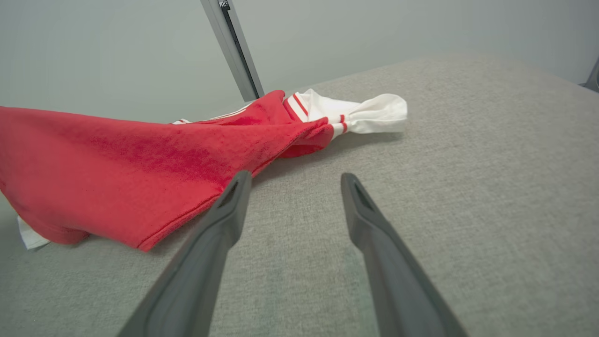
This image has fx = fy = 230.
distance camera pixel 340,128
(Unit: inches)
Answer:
7.6 in
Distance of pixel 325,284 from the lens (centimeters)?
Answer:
12.9 cm
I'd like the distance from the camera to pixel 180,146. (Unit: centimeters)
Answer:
18.3 cm
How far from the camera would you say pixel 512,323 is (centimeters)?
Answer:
9.9 cm
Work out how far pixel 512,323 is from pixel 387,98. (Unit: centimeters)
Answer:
16.7 cm
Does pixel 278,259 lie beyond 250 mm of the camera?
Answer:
No
